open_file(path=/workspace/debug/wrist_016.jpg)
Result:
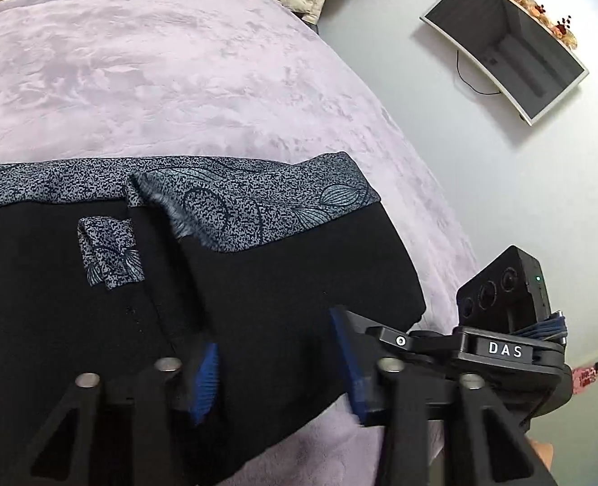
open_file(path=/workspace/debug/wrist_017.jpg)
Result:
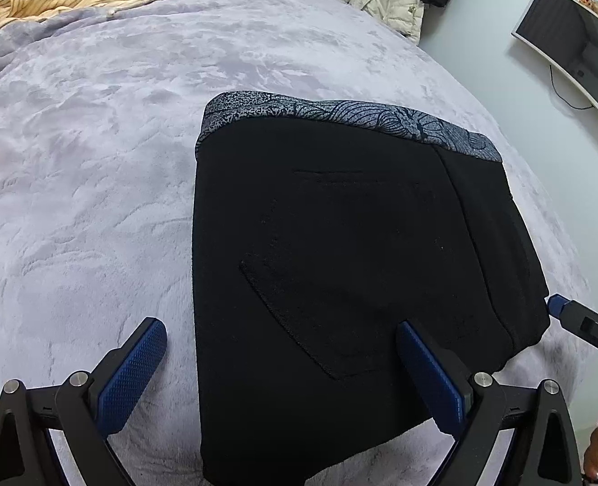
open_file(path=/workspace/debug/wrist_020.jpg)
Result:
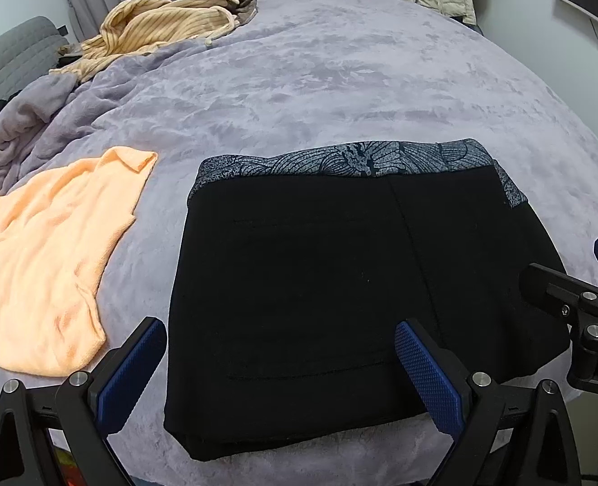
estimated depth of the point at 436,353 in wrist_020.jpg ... 8.4 cm
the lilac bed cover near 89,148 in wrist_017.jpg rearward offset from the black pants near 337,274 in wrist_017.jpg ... 4.8 cm
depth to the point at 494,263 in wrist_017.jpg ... 14.4 cm
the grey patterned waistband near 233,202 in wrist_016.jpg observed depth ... 16.2 cm
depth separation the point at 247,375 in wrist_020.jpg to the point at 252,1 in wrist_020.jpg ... 68.5 cm
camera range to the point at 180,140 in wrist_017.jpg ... 19.1 cm
